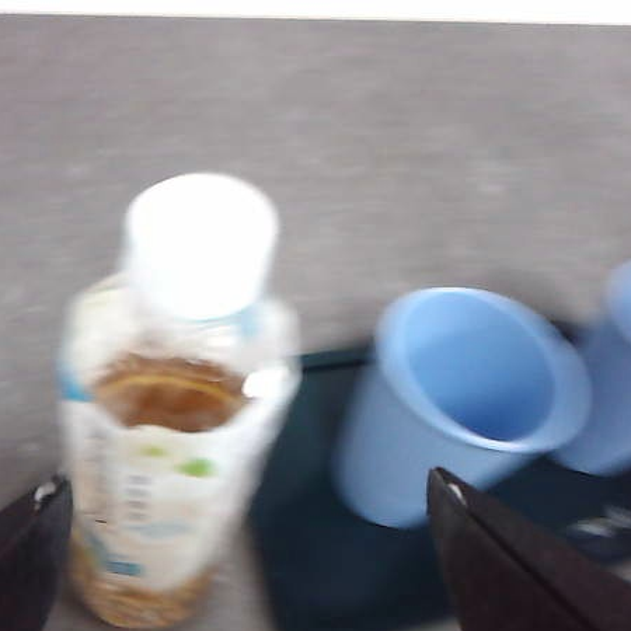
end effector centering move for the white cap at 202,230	Left: 1.2 cm; up: 4.4 cm
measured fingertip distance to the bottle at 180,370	4.5 cm
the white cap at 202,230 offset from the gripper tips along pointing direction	3.3 cm
